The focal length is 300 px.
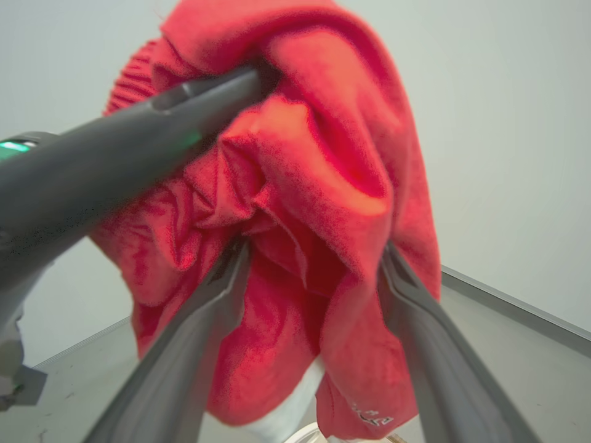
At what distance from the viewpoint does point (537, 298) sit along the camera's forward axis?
628 millimetres

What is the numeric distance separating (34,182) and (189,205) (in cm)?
3.6

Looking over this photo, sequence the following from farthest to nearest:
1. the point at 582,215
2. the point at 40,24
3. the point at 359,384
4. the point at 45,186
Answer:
the point at 582,215, the point at 40,24, the point at 359,384, the point at 45,186

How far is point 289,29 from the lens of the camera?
7.7 cm

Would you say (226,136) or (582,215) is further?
(582,215)

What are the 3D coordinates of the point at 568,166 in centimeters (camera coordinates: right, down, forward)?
(47.8, -9.6, 50.8)

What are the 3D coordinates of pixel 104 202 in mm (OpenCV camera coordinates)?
(-49, -5, 78)

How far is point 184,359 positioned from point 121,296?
2.511 ft

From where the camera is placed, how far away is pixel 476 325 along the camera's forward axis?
72.1cm

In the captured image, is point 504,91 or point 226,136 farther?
point 504,91

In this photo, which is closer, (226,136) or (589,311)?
(226,136)

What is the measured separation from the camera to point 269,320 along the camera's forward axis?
10.6 cm

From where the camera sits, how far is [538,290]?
0.62 metres

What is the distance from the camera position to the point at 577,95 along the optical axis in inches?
18.27

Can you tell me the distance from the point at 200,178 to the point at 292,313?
5.6 cm

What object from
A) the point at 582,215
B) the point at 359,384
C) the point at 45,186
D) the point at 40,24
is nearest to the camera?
the point at 45,186

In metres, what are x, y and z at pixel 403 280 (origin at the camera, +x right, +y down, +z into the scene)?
(0.031, 0.017, 0.087)

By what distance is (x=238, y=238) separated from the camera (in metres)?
0.10

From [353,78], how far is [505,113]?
2.042ft

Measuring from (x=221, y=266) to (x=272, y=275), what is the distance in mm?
22

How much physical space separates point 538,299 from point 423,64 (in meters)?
0.56

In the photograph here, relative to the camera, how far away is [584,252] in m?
0.54

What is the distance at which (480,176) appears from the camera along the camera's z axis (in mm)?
622
